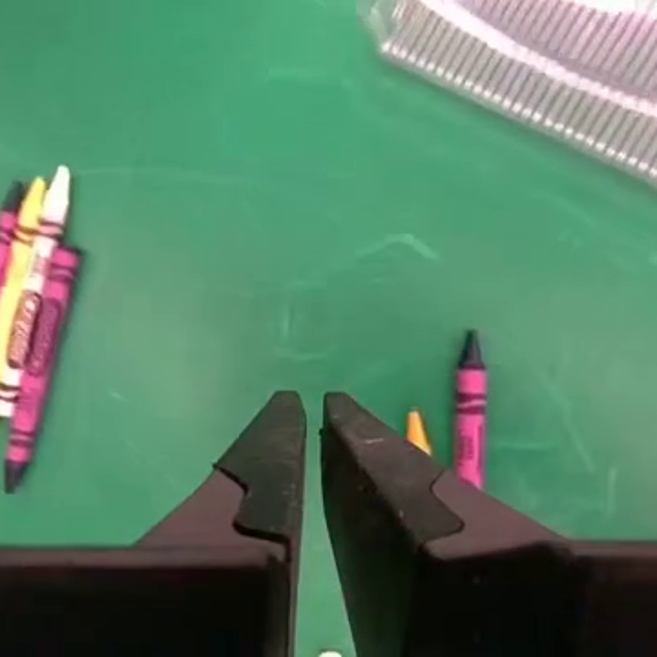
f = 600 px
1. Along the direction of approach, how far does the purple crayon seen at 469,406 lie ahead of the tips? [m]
0.063m
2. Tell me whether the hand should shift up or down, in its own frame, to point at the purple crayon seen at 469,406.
down
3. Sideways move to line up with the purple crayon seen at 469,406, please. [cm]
right by 5.2cm
